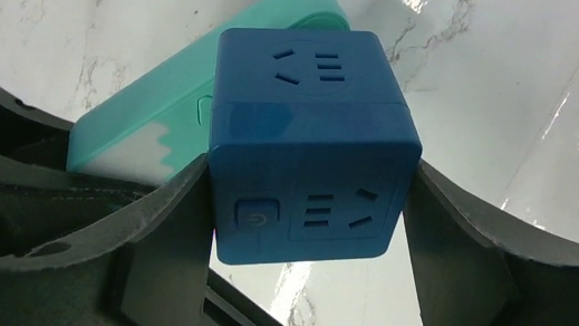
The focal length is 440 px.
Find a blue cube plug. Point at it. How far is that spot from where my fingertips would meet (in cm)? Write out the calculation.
Where the fingertips would meet: pixel (311, 164), depth ~ 14.9 cm
Blue cube plug: pixel (315, 144), depth ~ 11.5 cm
Ahead = object depth - fingertip depth = 11.5 - 14.9 = -3.4 cm
Right of the fingertips ~ 0.1 cm
Down from the fingertips ~ -1.0 cm
Distance = sqrt(ahead**2 + right**2 + down**2) = sqrt((-3.4)**2 + 0.1**2 + (-1.0)**2) = 3.5 cm
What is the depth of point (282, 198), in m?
0.125
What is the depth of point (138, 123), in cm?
17.7
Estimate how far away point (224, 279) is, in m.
0.318
